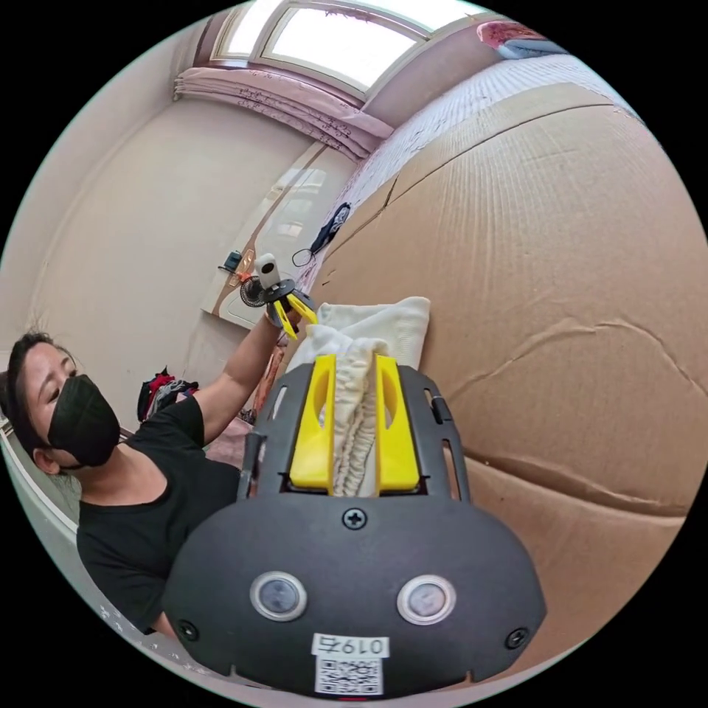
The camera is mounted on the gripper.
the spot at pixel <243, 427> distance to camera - 145.3 cm
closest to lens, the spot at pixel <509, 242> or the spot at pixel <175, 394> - The spot at pixel <509, 242>
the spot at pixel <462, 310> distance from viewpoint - 25.8 cm
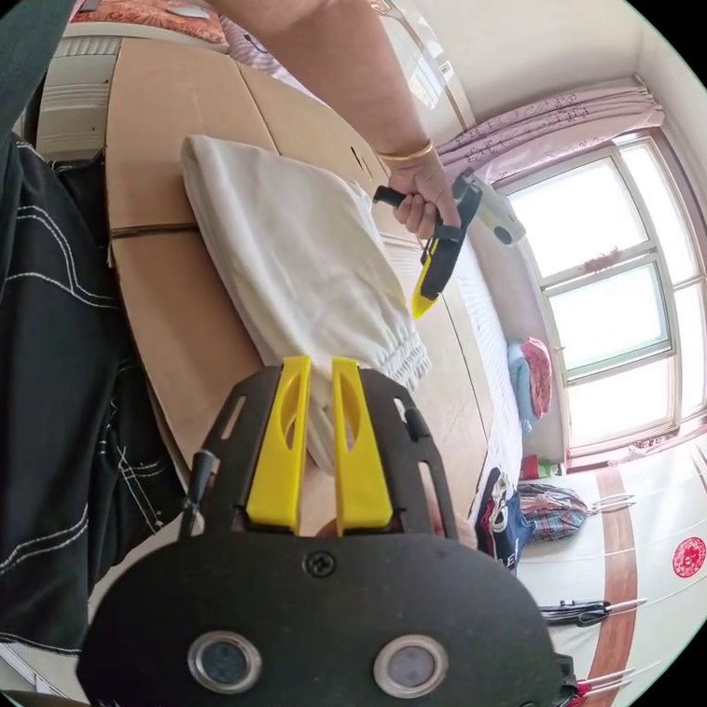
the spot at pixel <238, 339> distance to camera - 31.2 cm
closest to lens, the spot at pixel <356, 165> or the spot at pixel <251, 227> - The spot at pixel <251, 227>
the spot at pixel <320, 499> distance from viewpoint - 34.6 cm
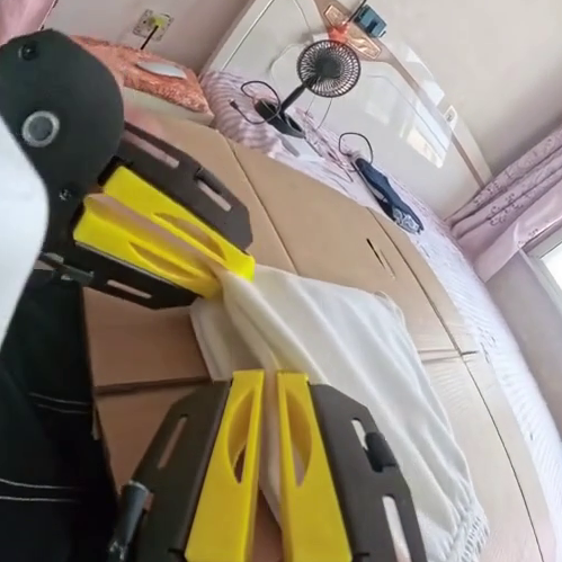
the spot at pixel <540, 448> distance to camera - 120.4 cm
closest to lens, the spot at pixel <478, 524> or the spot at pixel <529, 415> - The spot at pixel <478, 524>
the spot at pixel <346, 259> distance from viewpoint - 78.5 cm
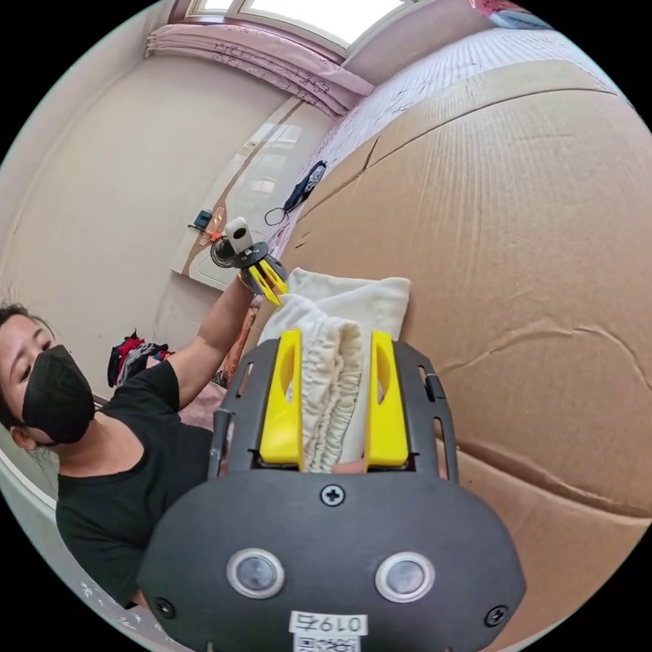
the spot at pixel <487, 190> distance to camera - 22.2 cm
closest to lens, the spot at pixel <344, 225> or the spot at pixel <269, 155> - The spot at pixel <344, 225>
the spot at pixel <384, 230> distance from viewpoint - 42.0 cm
